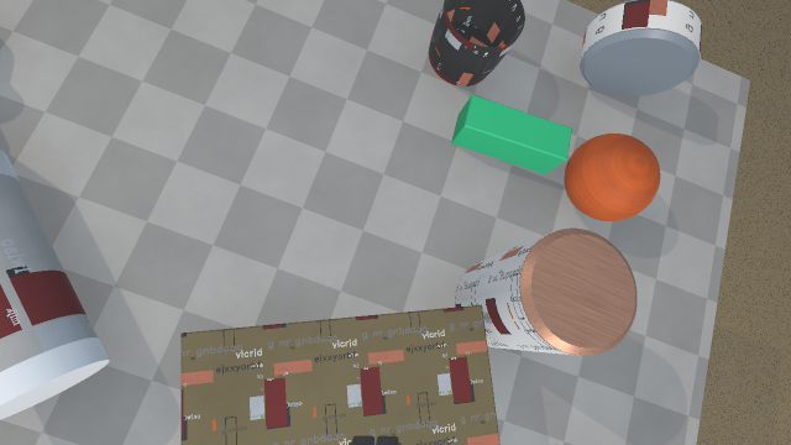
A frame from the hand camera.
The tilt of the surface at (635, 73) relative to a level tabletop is 90 deg.
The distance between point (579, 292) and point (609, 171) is 5.0 inches.
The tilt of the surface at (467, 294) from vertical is 0 deg.
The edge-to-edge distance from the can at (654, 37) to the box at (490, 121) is 2.4 inches.
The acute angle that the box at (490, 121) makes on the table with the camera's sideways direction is 15 deg.
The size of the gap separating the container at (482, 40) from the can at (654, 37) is 2.4 inches.
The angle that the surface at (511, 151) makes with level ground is 90 deg.
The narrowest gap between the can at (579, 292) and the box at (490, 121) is 3.2 inches.
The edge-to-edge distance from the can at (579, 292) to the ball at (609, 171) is 2.3 inches.
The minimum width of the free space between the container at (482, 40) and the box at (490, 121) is 0.9 inches.
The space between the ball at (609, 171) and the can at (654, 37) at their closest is 2.3 inches.
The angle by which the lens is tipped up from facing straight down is 16 deg.
